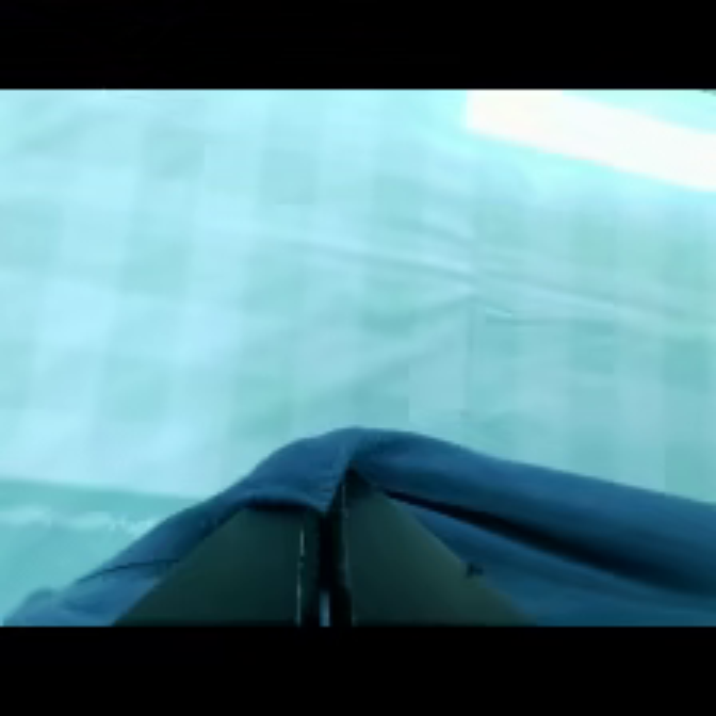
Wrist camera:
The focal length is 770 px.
[request] Camera distance of point (107, 123) in mm? Format: JSON
[reply] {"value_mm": 491}
[request] Tell me how far into the scene point (206, 161) sits, measured from the camera. Measure in mm. Format: JSON
[reply] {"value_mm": 503}
[request] Give me the depth of point (509, 228). Measure in mm. Format: JSON
[reply] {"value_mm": 549}
[request] How far off is point (155, 318) from point (107, 123) in mm? Format: JSON
[reply] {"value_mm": 132}
